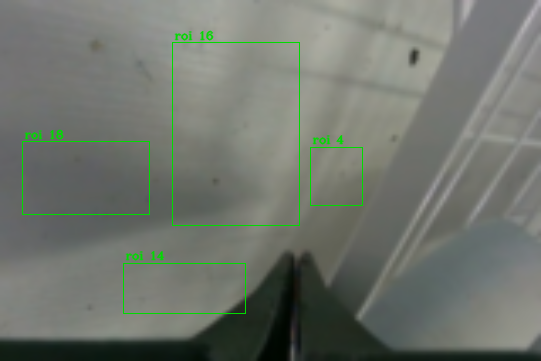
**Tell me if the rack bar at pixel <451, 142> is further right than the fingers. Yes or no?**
yes

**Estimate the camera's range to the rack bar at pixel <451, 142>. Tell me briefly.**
Close to 11.1 cm.

